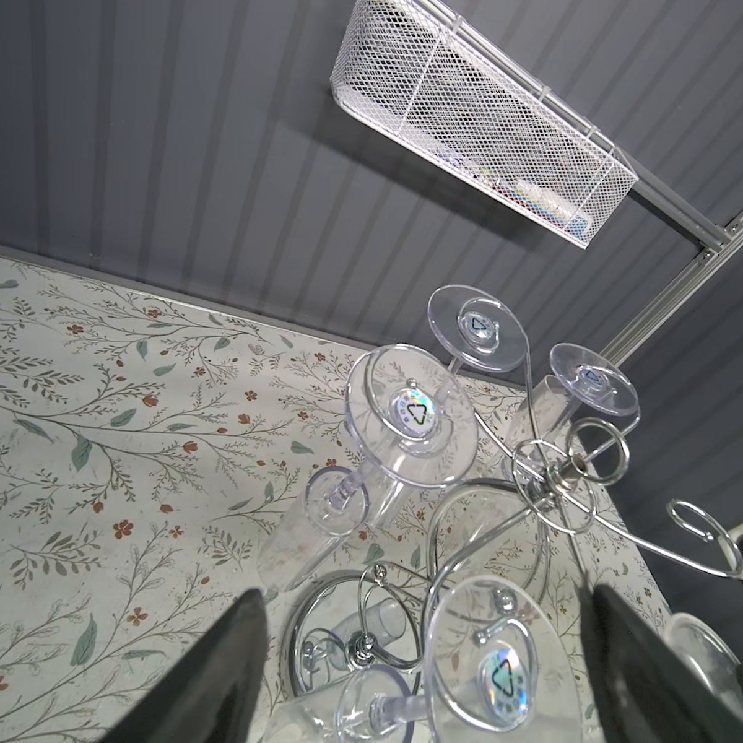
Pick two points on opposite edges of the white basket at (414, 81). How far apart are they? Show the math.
True span: about 38.9 cm
Edge pixels: (347, 30), (625, 195)
Span in the image = sqrt((625 - 347)^2 + (195 - 30)^2) = 323 px
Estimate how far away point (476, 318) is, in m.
0.28
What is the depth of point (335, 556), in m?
0.49
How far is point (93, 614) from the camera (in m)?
0.35
